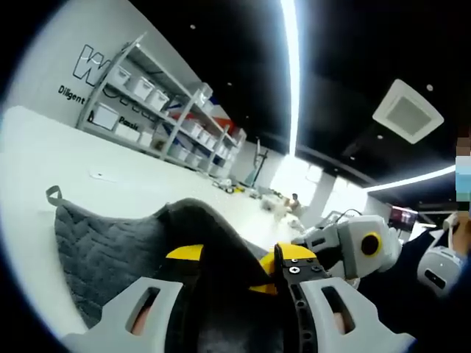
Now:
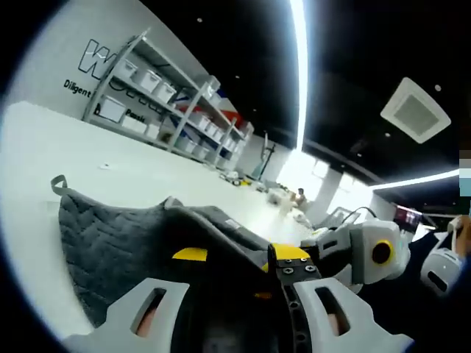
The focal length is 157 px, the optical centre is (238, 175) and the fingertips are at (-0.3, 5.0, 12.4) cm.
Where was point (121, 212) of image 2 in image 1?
[115, 222]
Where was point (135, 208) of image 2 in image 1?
[129, 218]
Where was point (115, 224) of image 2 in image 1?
[110, 234]
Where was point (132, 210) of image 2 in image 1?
[127, 220]
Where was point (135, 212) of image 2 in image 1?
[130, 222]
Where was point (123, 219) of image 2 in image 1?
[117, 229]
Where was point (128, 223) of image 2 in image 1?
[122, 233]
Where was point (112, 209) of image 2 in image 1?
[107, 220]
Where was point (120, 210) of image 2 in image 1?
[114, 221]
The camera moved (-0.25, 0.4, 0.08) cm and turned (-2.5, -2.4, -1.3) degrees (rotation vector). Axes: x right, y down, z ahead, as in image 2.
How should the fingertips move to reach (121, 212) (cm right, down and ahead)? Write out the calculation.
In image 1: (115, 222)
Lens distortion: too large to triangulate
Estimated depth ≈ 15.6 cm
Right of the camera ≈ -15.1 cm
Down from the camera ≈ 4.7 cm
From the fingertips = (right, down, depth) − fingertips = (-15.1, 4.7, 15.6) − (-0.3, 5.0, 12.4) = (-14.8, -0.3, 3.2) cm
If I closed now, would that point be between the fingertips? no
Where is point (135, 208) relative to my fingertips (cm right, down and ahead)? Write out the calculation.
In image 1: (129, 218)
Lens distortion: too large to triangulate
Estimated depth ≈ 18.9 cm
Right of the camera ≈ -15.1 cm
Down from the camera ≈ 4.8 cm
From the fingertips = (right, down, depth) − fingertips = (-15.1, 4.8, 18.9) − (-0.3, 5.0, 12.4) = (-14.8, -0.2, 6.5) cm
If I closed now, would that point be between the fingertips? no
